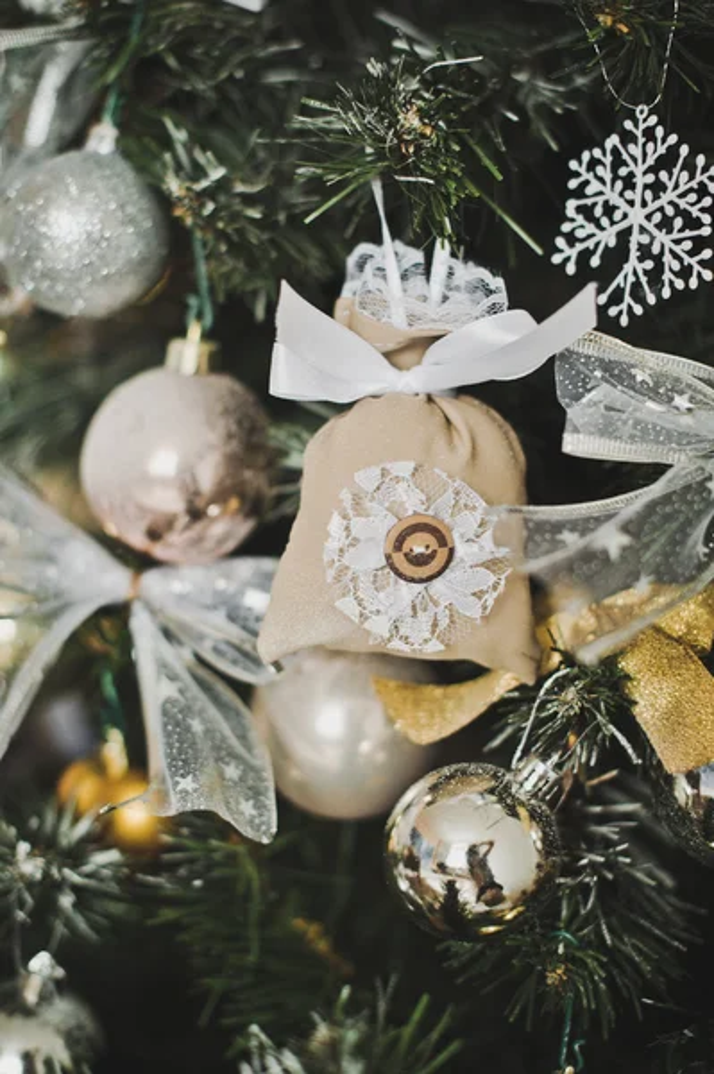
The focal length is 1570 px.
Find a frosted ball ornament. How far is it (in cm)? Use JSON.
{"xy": [178, 459], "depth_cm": 51.9}
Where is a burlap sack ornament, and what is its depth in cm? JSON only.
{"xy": [410, 466], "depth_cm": 46.1}
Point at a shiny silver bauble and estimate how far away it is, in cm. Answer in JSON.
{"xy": [339, 733], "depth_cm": 53.4}
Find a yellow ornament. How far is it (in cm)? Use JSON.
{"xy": [113, 792], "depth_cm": 60.8}
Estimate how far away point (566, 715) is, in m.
0.47
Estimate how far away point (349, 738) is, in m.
0.53
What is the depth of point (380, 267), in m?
0.48
